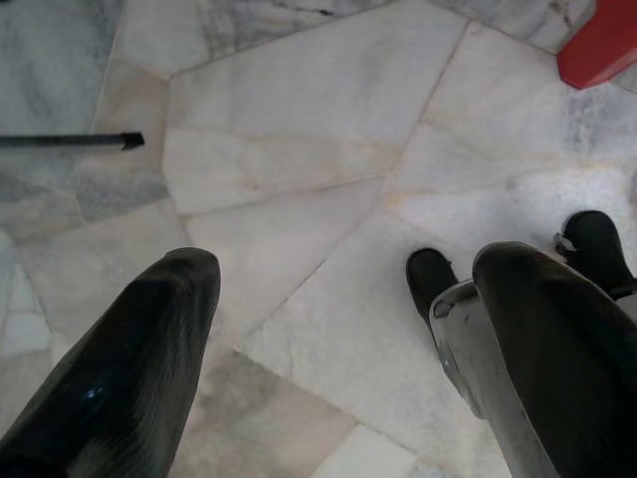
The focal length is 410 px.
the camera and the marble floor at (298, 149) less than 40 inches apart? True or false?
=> true
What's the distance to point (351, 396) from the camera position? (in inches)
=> roughly 25.5 inches
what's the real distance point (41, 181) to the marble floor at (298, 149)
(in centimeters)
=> roughly 46.5 centimeters
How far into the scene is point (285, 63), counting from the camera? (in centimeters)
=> roughly 64.2 centimeters
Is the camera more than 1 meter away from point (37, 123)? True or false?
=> false
